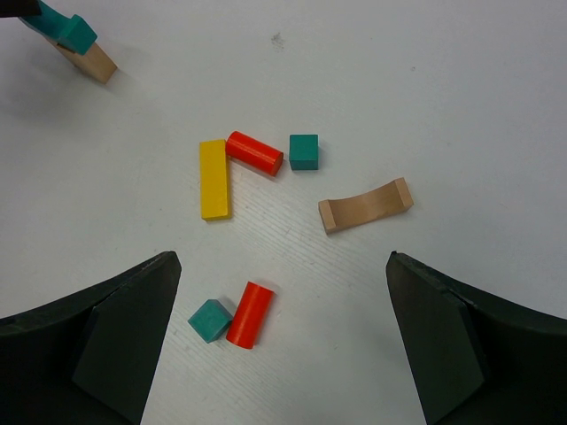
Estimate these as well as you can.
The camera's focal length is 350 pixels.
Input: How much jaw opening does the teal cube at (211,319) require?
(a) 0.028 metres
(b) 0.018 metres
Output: (a) 0.028 metres
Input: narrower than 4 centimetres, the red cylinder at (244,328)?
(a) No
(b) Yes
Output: (b) Yes
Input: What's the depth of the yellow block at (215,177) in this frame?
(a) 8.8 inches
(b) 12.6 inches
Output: (b) 12.6 inches
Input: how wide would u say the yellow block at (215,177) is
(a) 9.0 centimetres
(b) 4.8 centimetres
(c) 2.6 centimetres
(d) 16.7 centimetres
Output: (c) 2.6 centimetres
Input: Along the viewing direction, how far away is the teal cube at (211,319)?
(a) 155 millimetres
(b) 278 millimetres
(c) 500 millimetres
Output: (b) 278 millimetres
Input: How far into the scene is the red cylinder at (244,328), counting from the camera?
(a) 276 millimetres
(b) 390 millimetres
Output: (a) 276 millimetres
